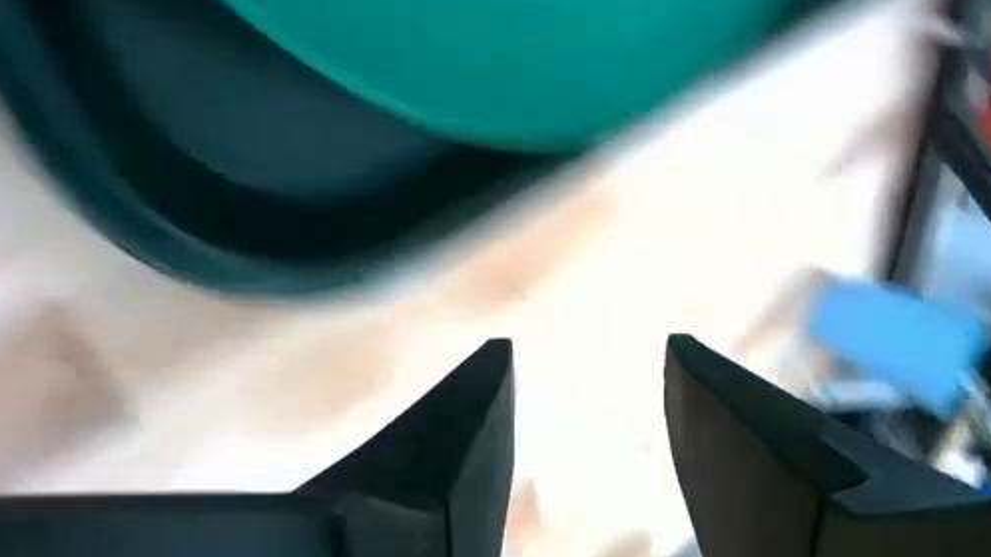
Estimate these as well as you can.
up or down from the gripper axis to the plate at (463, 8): up
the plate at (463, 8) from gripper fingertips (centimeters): 10.7
